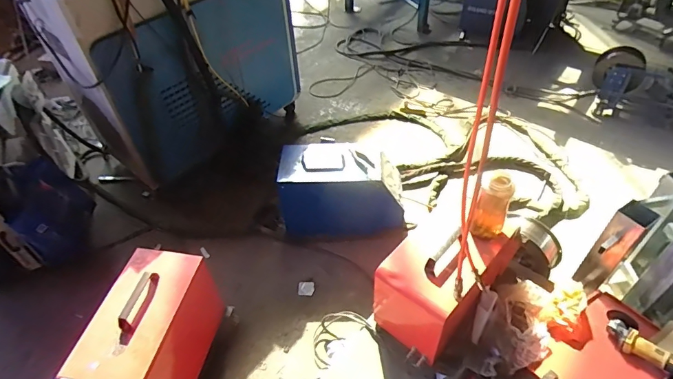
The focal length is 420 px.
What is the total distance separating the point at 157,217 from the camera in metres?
2.051

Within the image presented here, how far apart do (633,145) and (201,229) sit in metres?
2.367

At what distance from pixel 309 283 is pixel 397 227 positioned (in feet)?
1.439

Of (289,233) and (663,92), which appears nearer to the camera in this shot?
(289,233)

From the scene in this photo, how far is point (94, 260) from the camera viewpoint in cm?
189.7

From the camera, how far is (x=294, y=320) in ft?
5.401

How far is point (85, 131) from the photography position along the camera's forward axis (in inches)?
94.48

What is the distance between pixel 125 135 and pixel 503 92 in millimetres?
2019

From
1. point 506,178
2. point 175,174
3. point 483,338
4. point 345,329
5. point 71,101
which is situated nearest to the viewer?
point 506,178

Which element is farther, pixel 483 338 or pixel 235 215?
pixel 235 215

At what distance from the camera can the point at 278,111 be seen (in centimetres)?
228.0

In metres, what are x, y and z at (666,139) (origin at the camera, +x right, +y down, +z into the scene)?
(1.776, -0.269, 2.235)

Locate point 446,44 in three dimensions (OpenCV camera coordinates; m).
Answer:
(0.726, -0.958, 2.746)

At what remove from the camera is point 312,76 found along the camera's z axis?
2.552 m

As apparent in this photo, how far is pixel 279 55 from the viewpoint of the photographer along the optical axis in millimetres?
2060

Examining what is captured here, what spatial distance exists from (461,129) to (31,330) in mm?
2187

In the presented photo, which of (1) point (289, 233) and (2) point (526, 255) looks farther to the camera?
(1) point (289, 233)

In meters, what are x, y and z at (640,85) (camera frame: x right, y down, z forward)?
(1.568, -0.534, 2.142)

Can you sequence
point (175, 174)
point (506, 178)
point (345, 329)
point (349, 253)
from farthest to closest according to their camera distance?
point (175, 174) > point (349, 253) > point (345, 329) > point (506, 178)

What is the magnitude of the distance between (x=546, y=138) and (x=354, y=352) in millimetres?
1545

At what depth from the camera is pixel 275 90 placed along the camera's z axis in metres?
2.183

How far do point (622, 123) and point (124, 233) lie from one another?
267.7 cm

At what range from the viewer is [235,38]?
70.28 inches
